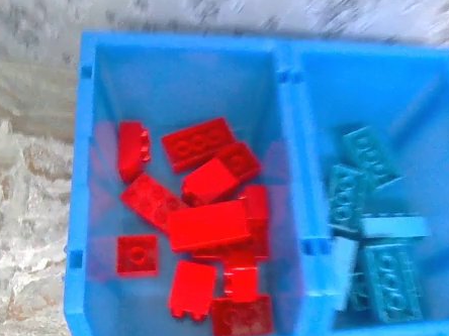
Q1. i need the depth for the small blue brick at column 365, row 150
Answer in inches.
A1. 15.6 inches

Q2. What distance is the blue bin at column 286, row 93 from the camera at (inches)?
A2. 11.6 inches

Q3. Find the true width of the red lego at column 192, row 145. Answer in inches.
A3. 1.4 inches

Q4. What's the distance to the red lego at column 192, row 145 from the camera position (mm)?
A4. 366 millimetres

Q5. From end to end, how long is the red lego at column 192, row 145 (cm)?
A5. 6.3 centimetres

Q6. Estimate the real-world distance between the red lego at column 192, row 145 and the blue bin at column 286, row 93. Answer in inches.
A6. 4.4 inches

